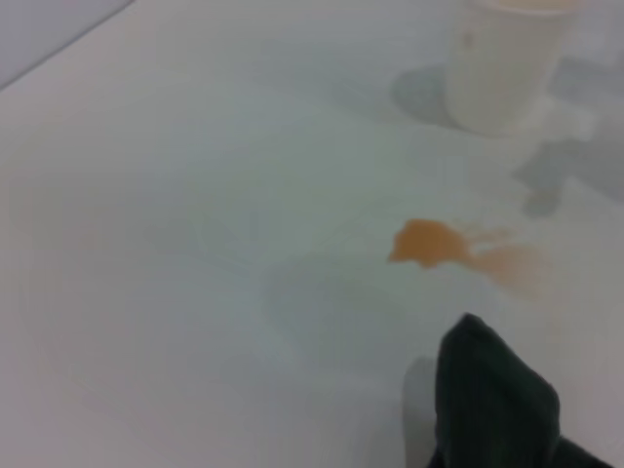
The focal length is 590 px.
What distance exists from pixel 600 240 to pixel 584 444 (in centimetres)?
11.4

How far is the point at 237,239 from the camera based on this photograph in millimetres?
296

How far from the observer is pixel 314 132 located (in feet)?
1.174

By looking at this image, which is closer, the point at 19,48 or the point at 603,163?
the point at 603,163

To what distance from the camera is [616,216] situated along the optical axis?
1.024 ft

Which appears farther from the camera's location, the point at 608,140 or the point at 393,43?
the point at 393,43

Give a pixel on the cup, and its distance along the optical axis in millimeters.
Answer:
(506, 63), 318 millimeters

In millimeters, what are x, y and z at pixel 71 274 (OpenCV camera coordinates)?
(-109, 18, 279)

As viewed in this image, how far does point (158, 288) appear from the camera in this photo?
0.274m

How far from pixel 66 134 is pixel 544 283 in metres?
0.274

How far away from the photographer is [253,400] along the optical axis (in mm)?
237

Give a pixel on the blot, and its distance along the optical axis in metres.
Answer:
[430, 243], 0.297 metres

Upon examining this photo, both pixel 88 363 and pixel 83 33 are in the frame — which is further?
pixel 83 33

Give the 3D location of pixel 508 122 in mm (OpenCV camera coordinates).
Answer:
(120, -68, 353)

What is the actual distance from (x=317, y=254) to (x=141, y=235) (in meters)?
0.088

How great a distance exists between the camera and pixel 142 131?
1.162ft

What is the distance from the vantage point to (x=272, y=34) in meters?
0.435

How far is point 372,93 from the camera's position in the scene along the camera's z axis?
1.270 ft
